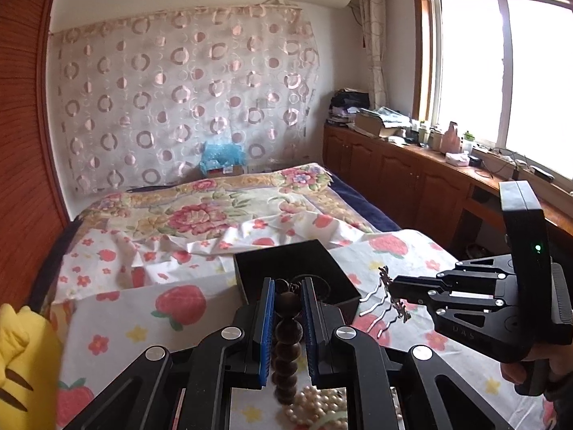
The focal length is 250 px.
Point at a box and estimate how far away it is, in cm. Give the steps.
Position in the image: (260, 264)
Endpoints: (234, 264), (350, 281)
Span in the image = sqrt((350 - 234)^2 + (281 - 264)^2) = 117 px
True span: about 15.6 cm
Distance = focal length * true span / span in the image = 250 * 15.6 / 117 = 33.3 cm
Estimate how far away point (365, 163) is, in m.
1.847
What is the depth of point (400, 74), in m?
1.693
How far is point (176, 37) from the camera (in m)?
1.365
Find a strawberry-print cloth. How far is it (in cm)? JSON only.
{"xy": [192, 332], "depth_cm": 27.8}
